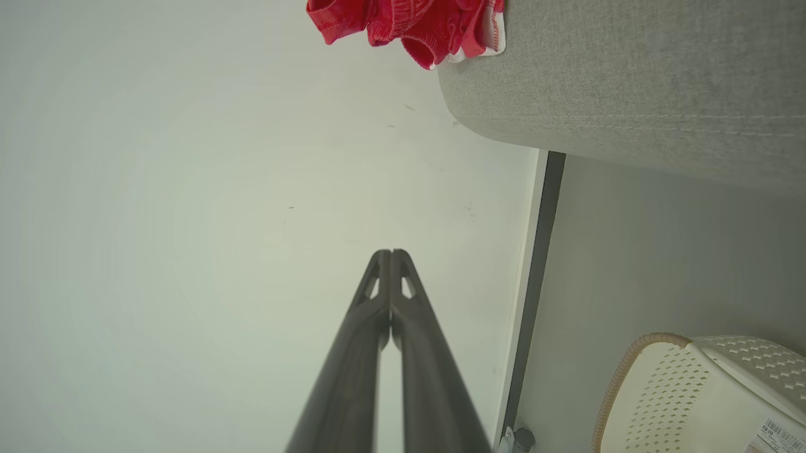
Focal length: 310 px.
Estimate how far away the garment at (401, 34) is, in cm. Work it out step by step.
True span ≈ 15.2 cm
Edges: (322, 34), (503, 34)
Span in the image = 503 − 322 = 181 px
Depth = focal length × true span ÷ span in the image = 310 × 15.2 ÷ 181 = 26.0 cm
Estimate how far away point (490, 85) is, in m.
0.280
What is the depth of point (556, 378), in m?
0.758
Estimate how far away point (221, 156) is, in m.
0.577
